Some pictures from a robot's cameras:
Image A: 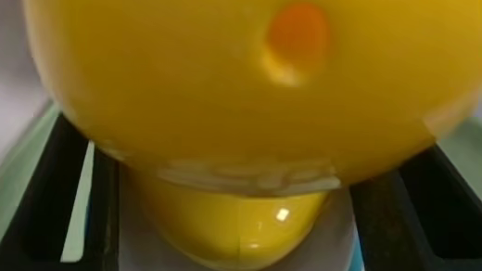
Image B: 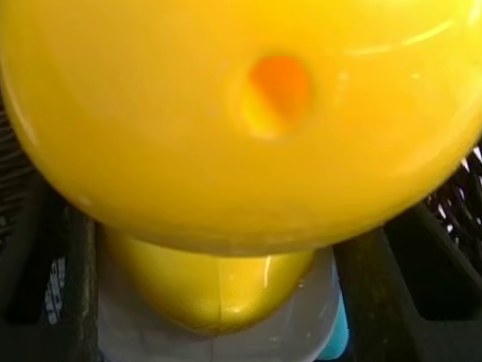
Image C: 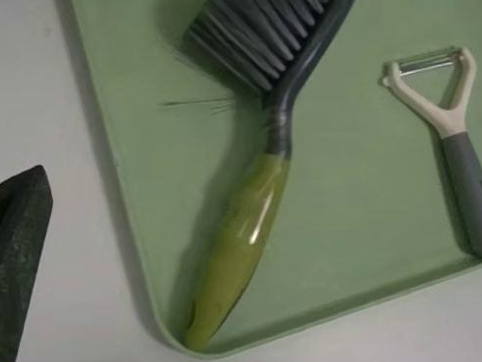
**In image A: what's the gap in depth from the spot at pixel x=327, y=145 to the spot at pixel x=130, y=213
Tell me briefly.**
The spot at pixel x=130, y=213 is 1.3 inches farther back.

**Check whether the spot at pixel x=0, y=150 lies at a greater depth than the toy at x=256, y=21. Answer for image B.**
Yep

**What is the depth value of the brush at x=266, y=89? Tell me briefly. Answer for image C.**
Looks like 14.7 inches.

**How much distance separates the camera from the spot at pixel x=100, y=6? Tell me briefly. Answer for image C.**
About 14.7 inches.

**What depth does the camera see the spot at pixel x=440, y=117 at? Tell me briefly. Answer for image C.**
Close to 16.6 inches.

